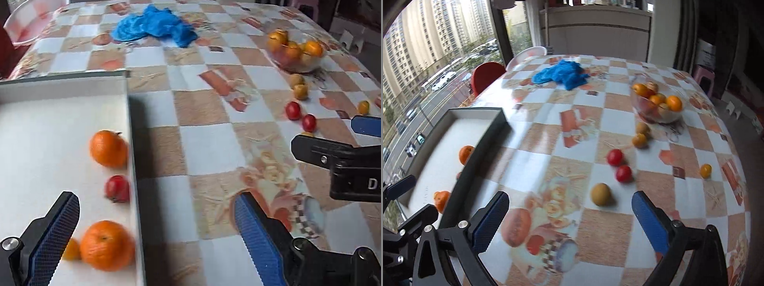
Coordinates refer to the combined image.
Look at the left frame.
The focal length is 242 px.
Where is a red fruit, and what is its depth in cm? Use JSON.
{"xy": [118, 189], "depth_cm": 19.4}
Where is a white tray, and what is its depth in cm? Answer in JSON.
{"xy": [29, 145], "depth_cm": 24.5}
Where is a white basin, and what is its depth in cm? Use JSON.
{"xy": [36, 15], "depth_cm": 116.1}
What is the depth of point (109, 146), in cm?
20.9
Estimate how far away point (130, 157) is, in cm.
20.3
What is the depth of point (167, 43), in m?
0.418
